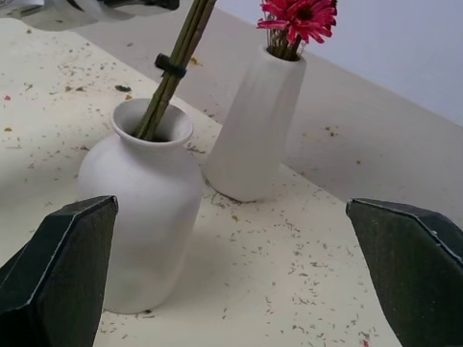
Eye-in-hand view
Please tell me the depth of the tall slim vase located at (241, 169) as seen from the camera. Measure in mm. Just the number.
361

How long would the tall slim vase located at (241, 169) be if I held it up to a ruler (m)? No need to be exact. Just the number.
0.14

